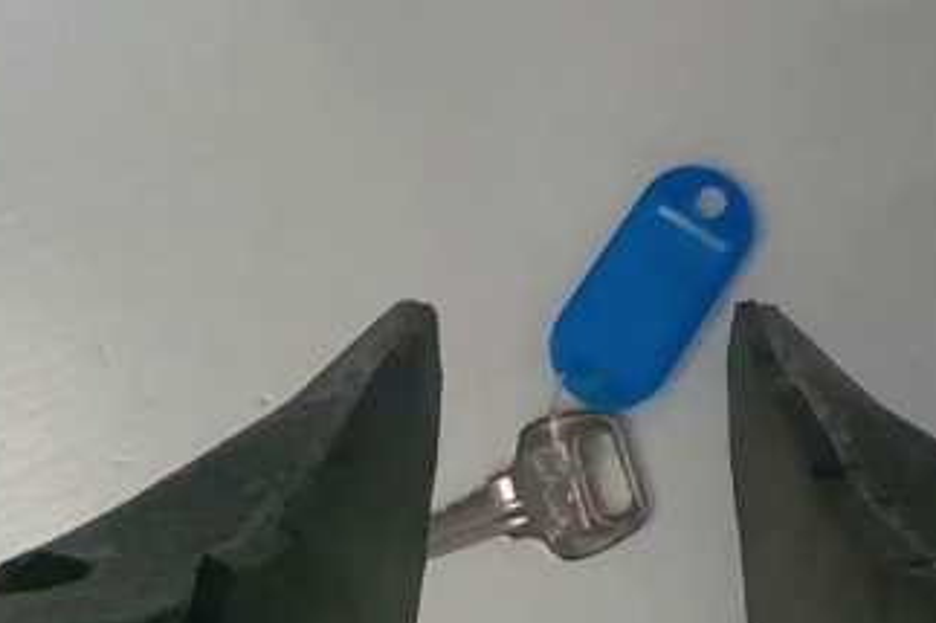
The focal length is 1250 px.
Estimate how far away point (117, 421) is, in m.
0.220
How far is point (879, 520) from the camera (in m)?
0.083
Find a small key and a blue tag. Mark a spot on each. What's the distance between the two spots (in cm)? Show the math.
Small key: pixel (537, 502), depth ~ 21.5 cm
Blue tag: pixel (665, 268), depth ~ 22.4 cm
Offset in the image plane ~ 4.6 cm
Depth offset = 22.4 - 21.5 = 0.9 cm
Straight-line distance = sqrt(offset in the image plane**2 + depth offset**2) = sqrt(4.6**2 + 0.9**2) = 4.7 cm
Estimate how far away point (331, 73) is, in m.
0.235
